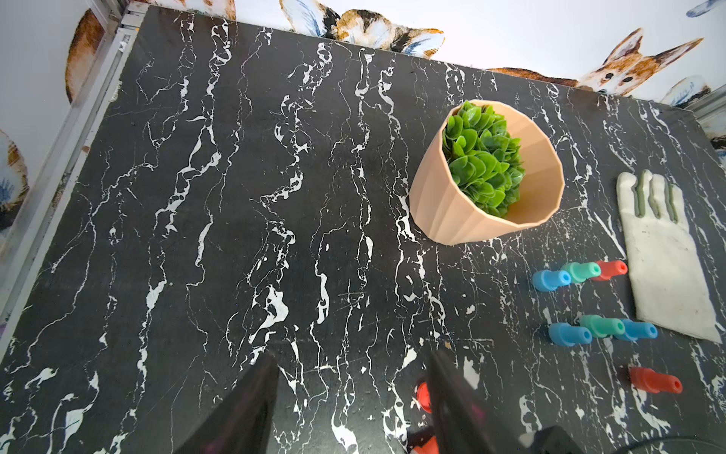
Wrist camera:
> If a box is put right beside the potted plant seen at column 472, row 202 on its right-hand side in the picture, is it horizontally closer to the red cap seen at column 654, row 382 than the potted plant seen at column 472, row 202 is? Return JSON.
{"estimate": "yes"}
> If one person said the red cap seen at column 654, row 382 is left of the potted plant seen at column 472, row 202 and another said the potted plant seen at column 472, row 202 is left of the red cap seen at column 654, row 382, which claim would be wrong, the first claim or the second claim? Return JSON.
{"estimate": "the first claim"}
